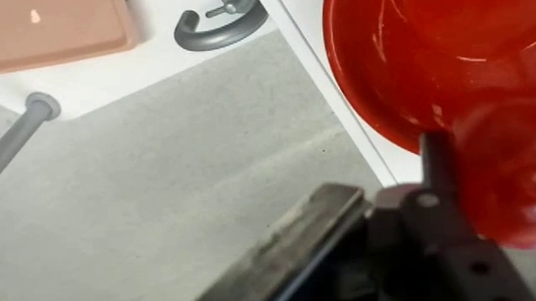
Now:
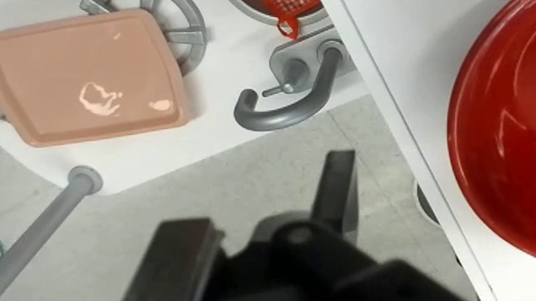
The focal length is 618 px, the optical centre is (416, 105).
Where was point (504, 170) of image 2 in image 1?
[389, 75]
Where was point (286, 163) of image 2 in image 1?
[254, 85]
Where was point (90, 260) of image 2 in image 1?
[70, 186]
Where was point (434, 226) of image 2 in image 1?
hidden
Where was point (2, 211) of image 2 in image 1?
out of view
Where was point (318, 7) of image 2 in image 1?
out of view
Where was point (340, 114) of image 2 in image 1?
hidden
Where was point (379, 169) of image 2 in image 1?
hidden
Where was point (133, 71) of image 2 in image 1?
out of view
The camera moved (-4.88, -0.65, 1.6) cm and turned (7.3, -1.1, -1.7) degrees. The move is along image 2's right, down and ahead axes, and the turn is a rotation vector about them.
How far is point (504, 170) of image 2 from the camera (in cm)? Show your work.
Same point in image 1: (389, 75)
Lens distortion: small
Without the rotation = (389, 75) rotated by (-7.3, 1.1, 1.7) degrees = (401, 153)
Shift in x = 401 - 504 = -103 px
Pixels from centre = 401 - 416 = -15 px
Depth = (focal length * move right - pixels from centre * move ahead) / shift = (618 * (-4.88) - (-15) * 1.6) / (-103) = (-3015.84 - (-24)) / (-103) = -2991.84 / (-103) = 29.0 cm
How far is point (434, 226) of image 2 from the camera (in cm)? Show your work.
Same point in image 1: hidden, so can't triangulate
Estimated depth ≈ 138.7 cm
